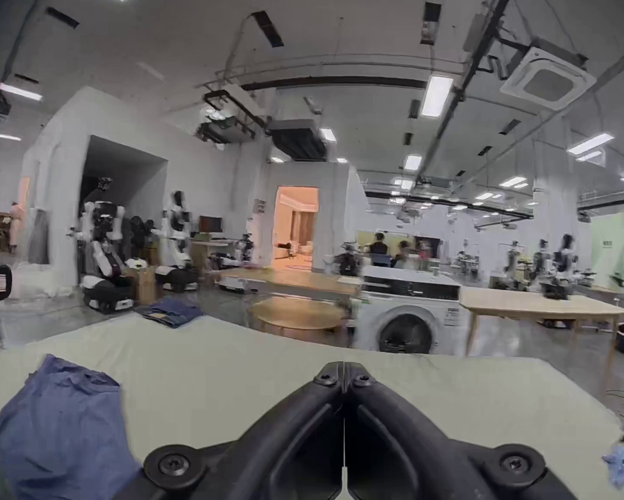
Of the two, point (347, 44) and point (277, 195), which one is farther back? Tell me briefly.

Point (277, 195) is the more distant one.

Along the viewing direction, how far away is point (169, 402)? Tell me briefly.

About 0.49 m.

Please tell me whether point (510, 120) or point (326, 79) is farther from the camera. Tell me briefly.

Point (510, 120) is further.

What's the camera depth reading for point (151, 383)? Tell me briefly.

Depth: 0.54 m.

